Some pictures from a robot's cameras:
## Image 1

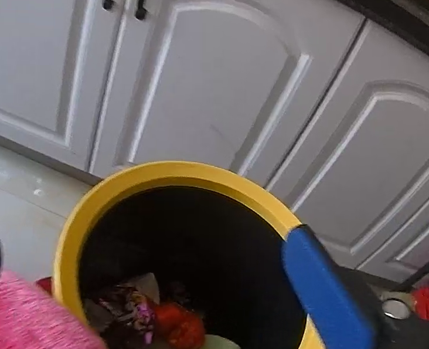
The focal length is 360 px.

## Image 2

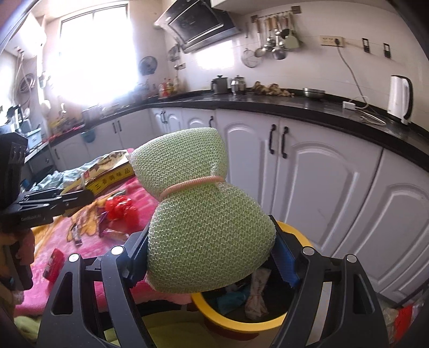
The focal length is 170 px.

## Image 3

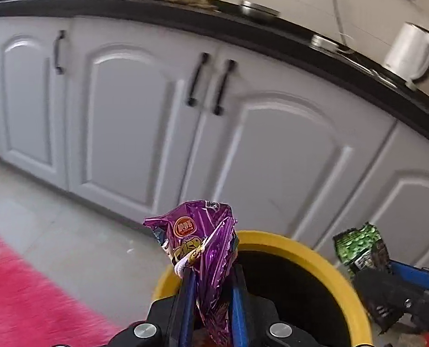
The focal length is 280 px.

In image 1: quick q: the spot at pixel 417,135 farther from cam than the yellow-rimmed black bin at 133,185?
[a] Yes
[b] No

a

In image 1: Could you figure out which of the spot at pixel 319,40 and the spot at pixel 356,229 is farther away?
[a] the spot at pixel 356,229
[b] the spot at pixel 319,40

a

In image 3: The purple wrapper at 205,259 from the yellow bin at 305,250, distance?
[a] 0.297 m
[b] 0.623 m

a

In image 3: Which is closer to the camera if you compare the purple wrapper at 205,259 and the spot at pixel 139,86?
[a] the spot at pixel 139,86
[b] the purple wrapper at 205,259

b

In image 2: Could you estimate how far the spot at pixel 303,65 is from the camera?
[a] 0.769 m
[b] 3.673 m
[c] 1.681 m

a

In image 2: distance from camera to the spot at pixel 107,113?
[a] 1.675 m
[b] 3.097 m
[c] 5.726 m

a

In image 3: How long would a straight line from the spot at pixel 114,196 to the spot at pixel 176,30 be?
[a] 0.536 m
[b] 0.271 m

a

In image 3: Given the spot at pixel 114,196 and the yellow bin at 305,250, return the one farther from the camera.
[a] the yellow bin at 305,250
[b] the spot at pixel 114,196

b

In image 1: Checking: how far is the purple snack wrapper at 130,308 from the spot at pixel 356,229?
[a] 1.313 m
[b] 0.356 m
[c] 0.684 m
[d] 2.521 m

c

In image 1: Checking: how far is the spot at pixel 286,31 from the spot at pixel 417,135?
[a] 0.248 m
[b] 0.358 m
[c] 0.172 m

b

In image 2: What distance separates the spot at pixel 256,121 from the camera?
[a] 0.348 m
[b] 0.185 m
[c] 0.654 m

c

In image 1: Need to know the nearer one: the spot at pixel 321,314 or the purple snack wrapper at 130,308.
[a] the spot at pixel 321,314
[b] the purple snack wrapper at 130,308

a

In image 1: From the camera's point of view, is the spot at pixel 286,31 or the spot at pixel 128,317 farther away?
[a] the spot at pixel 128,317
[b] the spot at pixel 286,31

b

